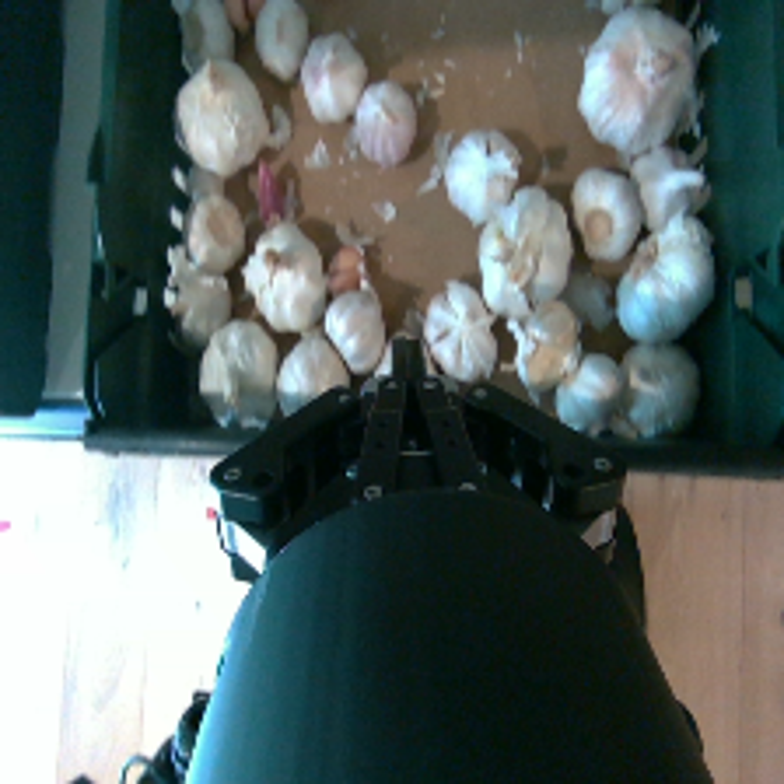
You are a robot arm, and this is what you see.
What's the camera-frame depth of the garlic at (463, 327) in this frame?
Depth: 27.6 centimetres.
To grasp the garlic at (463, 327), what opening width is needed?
I'd say 3.8 centimetres.
